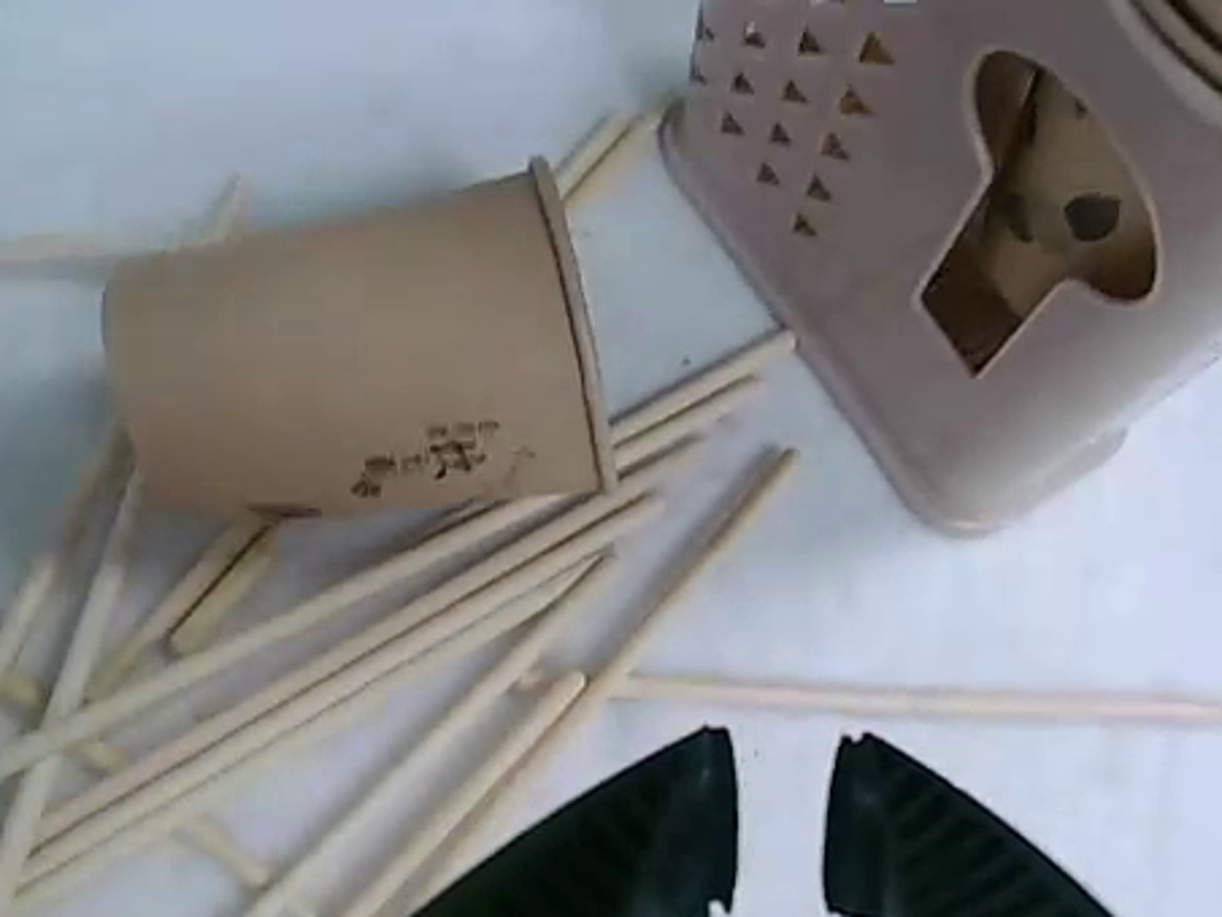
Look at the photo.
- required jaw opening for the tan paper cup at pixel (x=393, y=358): 54 millimeters
